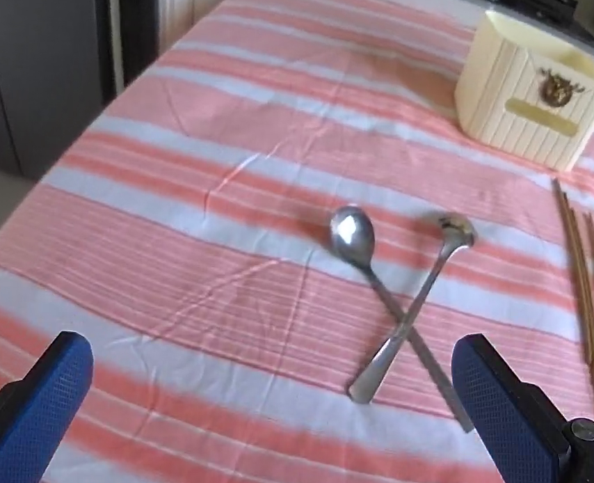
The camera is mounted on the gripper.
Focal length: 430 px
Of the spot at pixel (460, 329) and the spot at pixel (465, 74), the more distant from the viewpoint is the spot at pixel (465, 74).
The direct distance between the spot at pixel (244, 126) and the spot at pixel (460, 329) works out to 259 millimeters.
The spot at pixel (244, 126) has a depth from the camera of 390 millimeters.
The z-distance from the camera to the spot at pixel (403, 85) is 500 millimeters.
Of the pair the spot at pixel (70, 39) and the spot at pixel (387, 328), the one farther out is the spot at pixel (70, 39).
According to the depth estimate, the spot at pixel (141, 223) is 294 millimeters from the camera.
